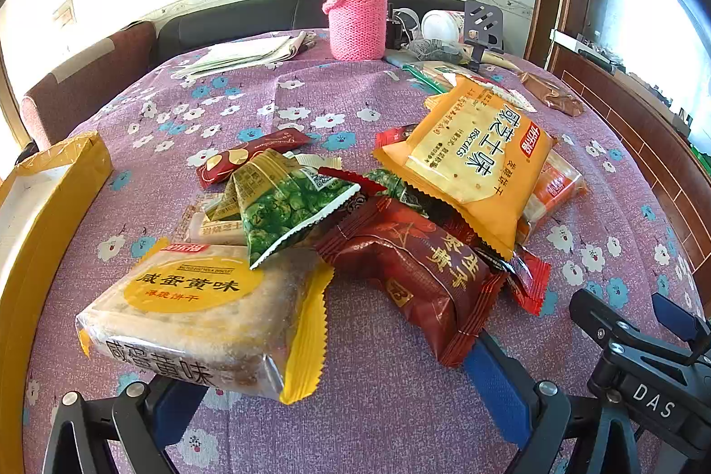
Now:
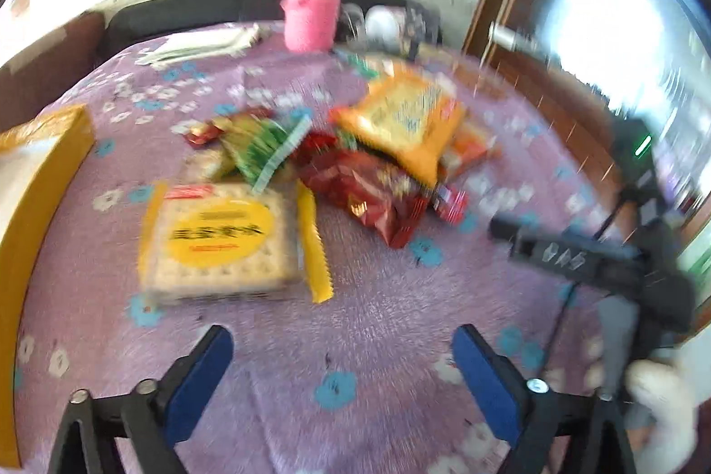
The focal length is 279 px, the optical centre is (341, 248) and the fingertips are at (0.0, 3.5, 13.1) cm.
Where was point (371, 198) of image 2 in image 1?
[420, 287]
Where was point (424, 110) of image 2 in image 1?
[499, 142]
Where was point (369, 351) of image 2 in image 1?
out of view
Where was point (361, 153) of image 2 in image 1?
[412, 207]
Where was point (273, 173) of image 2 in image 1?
[285, 239]
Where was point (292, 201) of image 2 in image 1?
[303, 274]
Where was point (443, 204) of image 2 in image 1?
[519, 285]
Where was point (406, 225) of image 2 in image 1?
[466, 327]
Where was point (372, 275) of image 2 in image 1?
[408, 395]
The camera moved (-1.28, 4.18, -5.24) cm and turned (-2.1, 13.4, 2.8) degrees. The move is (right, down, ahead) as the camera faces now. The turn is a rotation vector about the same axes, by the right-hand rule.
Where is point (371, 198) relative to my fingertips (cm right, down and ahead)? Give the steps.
In image 1: (420, 287)
Lens distortion: small
Corrected for the turn = (420, 287) rotated by (2.1, -13.4, -2.8) degrees = (354, 273)
Parallax in y = 273 − 198 = 75 px
Pixels from centre = 273 − 248 = 25 px
Depth = (focal length × move down − pixels from centre × move ahead) / parallax = (279 × 4.18 − 25 × (-5.24)) / 75 = (1166.22 − (-131)) / 75 = 1297.22 / 75 = 17.3 cm
Right of the camera = (x − centre x) × depth / focal length = (371 − 341) × 17.3 / 279 = 1.9 cm
Down from the camera = (y − centre y) × depth / focal length = (198 − 248) × 17.3 / 279 = -3.1 cm
Offset = (right, down, depth) − fingertips = (1.9, -3.1, 17.3) − (0.0, 3.5, 13.1) = (1.9, -6.6, 4.2) cm
Would the fingertips close on that exact spot? no
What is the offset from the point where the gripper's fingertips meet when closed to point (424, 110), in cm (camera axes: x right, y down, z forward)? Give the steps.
In image 1: (499, 142)
Lens distortion: too large to triangulate
Depth by eye ≈ 19.7 cm
Right of the camera ≈ 6.6 cm
Down from the camera ≈ -11.1 cm
Offset = (right, down, depth) − fingertips = (6.6, -11.1, 19.7) − (0.0, 3.5, 13.1) = (6.6, -14.6, 6.6) cm
Would the fingertips close on that exact spot? no
